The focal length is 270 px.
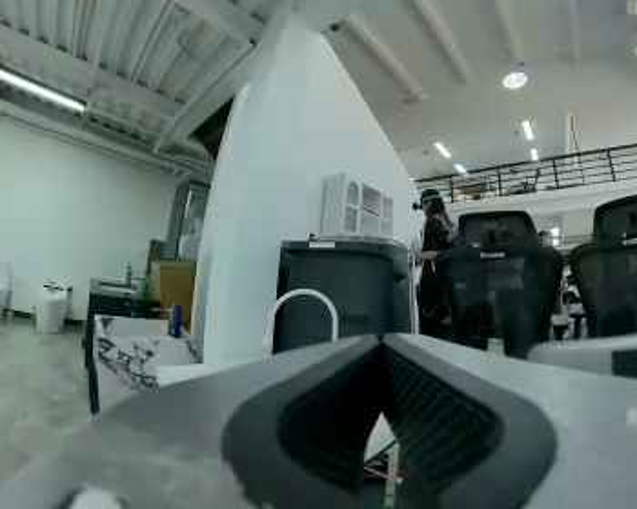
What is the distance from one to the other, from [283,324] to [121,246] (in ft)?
11.61

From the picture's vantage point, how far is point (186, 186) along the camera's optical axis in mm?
2787

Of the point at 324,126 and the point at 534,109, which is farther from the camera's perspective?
the point at 534,109

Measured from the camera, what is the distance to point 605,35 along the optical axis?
2.36m

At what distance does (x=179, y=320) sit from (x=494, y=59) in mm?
6681

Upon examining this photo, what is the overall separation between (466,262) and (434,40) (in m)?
5.41

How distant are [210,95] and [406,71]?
4.82 metres

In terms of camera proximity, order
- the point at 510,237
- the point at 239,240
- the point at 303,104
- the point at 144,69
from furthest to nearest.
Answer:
the point at 144,69
the point at 303,104
the point at 239,240
the point at 510,237

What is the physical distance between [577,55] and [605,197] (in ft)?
10.52

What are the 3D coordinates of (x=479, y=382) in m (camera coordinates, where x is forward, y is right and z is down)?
(0.066, 0.042, 0.037)

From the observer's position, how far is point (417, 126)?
5707mm

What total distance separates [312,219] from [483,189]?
14.649 ft

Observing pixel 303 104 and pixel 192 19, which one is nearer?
pixel 303 104

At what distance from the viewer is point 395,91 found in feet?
17.98

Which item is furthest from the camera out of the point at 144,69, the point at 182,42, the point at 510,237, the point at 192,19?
the point at 144,69

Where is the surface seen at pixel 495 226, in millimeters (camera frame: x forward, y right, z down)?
(887, 654, -84)

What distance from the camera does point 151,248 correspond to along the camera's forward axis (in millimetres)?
3925

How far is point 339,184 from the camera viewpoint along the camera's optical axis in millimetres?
2606

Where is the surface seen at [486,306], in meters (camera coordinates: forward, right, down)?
(1.002, 0.670, 0.237)

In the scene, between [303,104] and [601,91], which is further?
[601,91]

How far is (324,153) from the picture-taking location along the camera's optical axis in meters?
2.69

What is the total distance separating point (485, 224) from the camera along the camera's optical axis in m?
0.91

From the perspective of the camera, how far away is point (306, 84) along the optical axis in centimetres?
136.9
